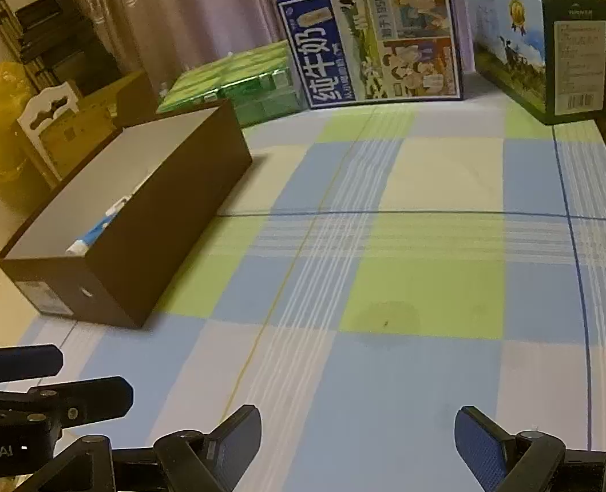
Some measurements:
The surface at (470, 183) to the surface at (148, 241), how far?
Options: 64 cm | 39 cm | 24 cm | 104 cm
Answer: 39 cm
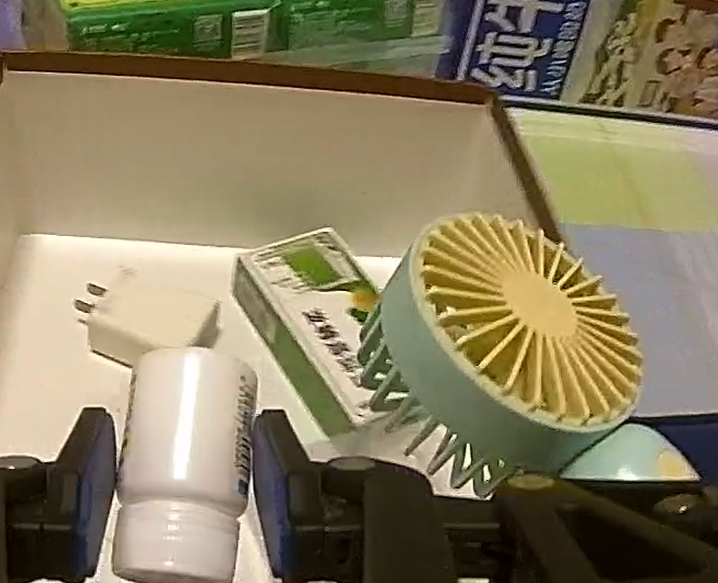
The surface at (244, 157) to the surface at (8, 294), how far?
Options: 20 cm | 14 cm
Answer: 14 cm
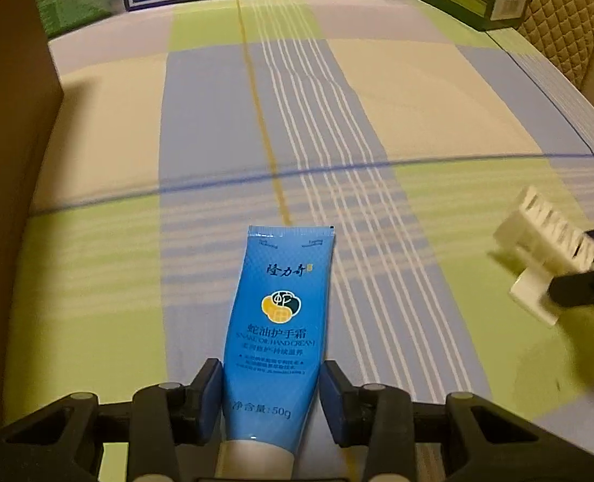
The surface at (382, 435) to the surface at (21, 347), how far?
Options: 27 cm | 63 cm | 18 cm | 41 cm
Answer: 18 cm
